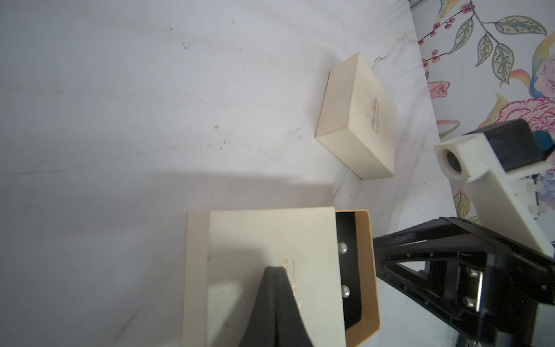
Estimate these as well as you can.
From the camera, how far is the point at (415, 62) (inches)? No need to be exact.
It's roughly 19 inches from the lens.
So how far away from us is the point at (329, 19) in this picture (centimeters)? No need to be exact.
Maybe 24 centimeters.
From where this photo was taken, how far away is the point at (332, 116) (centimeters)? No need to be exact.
Roughly 18 centimeters from the viewpoint.
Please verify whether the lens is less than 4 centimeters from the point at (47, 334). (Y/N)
N.
